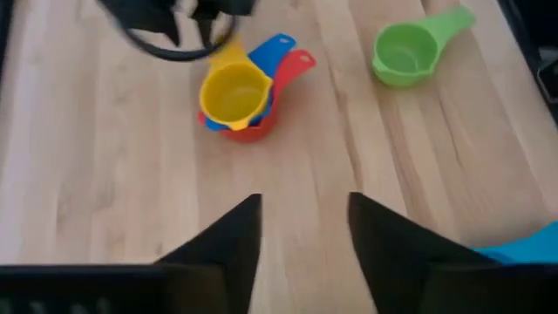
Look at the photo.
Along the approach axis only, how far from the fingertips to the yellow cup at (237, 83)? Around 25.1 centimeters to go.
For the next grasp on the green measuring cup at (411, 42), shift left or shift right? Right, as far as I can tell.
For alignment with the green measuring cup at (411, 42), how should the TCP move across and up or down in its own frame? You'd move 14.8 centimeters right and 7.4 centimeters up.
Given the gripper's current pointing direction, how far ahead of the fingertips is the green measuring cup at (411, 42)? Something like 27.3 centimeters.
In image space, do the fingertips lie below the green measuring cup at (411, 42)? Yes.
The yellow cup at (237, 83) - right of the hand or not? No
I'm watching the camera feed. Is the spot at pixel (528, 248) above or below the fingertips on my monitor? The spot at pixel (528, 248) appears below the fingertips in the photo.
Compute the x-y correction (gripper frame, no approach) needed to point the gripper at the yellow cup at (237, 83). The gripper should go 6.3 centimeters left and 2.6 centimeters up.
